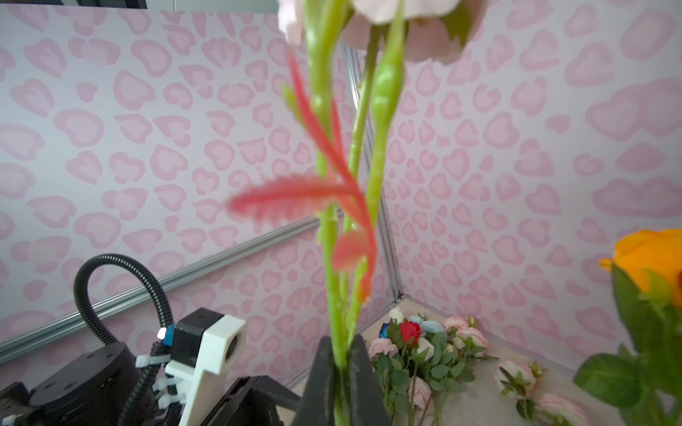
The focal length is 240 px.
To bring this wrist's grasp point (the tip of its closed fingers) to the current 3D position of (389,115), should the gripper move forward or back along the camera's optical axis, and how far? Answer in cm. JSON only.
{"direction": "back", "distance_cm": 2.5}

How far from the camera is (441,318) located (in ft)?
2.485

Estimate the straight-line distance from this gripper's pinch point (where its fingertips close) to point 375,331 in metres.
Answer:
0.766

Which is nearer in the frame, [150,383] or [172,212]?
[150,383]

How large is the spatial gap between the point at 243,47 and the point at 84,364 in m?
0.684

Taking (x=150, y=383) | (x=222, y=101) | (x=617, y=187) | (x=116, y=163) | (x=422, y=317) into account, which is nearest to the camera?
(x=150, y=383)

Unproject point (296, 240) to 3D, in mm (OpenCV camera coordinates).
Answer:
(-133, 79, 742)

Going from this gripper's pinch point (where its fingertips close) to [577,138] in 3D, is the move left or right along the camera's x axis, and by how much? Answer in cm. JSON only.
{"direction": "right", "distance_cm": 43.0}

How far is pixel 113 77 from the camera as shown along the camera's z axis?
1.648 ft

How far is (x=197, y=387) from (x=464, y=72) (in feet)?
2.252

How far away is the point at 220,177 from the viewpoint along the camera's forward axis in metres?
0.619

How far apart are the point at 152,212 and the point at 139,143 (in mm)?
147

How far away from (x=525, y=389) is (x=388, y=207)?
1.859 feet

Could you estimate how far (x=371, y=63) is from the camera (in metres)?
0.072

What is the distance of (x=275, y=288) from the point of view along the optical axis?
719 mm

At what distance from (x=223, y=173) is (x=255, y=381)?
51.5 centimetres

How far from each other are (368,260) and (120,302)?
66.0 cm

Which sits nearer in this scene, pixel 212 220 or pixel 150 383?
pixel 150 383

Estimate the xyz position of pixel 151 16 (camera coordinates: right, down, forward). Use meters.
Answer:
(-0.416, -0.413, 0.530)

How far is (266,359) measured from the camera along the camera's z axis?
28.20 inches

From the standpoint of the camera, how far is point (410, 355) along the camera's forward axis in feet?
1.927

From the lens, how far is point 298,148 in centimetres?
72.5

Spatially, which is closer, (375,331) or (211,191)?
(211,191)

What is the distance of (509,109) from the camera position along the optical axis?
0.497 meters

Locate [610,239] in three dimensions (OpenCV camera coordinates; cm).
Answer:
(49.0, 4.3, 42.9)

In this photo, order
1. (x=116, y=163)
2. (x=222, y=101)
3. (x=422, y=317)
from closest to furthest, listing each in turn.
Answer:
(x=116, y=163)
(x=222, y=101)
(x=422, y=317)

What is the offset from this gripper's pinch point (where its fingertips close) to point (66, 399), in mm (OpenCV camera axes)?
(-190, 71, 72)
